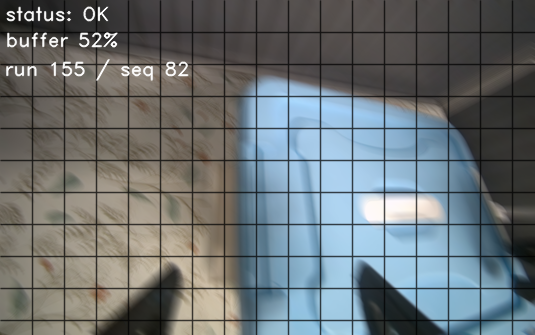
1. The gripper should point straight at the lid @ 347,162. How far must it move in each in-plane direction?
8 centimeters to the right, 1 centimeter up
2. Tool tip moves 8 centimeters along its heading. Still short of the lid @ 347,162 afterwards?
yes
